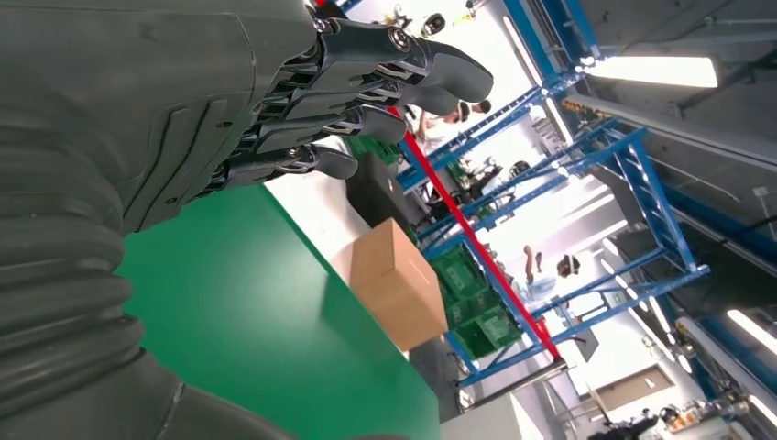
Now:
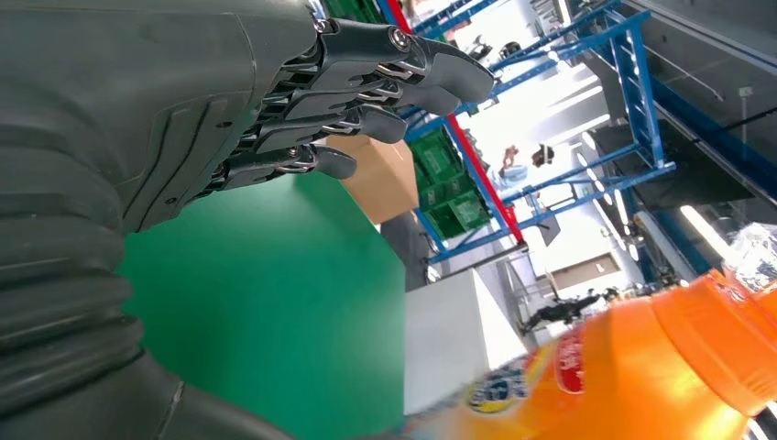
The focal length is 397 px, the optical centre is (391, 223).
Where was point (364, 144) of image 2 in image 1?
[389, 268]
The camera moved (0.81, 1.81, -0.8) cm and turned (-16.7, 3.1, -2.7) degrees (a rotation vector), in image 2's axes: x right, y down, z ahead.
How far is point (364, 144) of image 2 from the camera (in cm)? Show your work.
In image 1: (389, 268)
Lens distortion: small
Corrected for the turn = (389, 268) rotated by (16.7, -3.1, 2.7) degrees = (368, 151)
Parallax in y = 151 − 144 = 7 px, too small to triangulate
Depth by eye ≈ 80.7 cm
